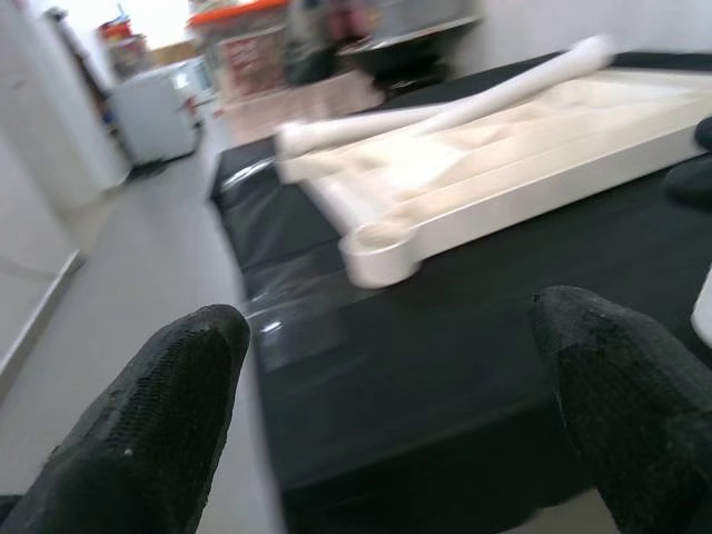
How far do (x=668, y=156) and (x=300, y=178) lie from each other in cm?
39.7

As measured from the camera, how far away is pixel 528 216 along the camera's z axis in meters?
0.37

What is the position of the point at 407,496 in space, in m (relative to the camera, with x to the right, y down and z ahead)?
(0.021, 0.107, 0.215)

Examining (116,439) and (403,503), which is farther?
(403,503)

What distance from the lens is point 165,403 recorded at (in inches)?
2.62

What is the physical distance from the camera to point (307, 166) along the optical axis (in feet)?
1.91

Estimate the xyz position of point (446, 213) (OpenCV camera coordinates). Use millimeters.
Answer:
(63, -43, 347)

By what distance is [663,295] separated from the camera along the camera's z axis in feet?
0.90

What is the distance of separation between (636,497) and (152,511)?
69 mm

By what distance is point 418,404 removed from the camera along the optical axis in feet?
0.80

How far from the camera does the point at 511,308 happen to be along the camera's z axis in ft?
0.96

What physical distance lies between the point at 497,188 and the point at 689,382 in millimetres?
336

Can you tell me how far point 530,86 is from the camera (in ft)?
1.98

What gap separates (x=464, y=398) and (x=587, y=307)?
173mm

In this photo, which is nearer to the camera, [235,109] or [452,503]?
[452,503]

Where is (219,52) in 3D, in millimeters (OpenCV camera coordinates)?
(-434, -653, 1359)

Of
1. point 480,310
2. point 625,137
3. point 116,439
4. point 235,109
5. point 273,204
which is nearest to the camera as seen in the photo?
point 116,439

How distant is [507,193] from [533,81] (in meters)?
0.33

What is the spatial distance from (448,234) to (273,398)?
0.18 metres

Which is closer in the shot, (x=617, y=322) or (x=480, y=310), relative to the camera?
(x=617, y=322)

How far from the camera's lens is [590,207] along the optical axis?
377 millimetres

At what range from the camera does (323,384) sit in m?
0.27

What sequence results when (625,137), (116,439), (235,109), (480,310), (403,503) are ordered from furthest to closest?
1. (235,109)
2. (625,137)
3. (480,310)
4. (403,503)
5. (116,439)
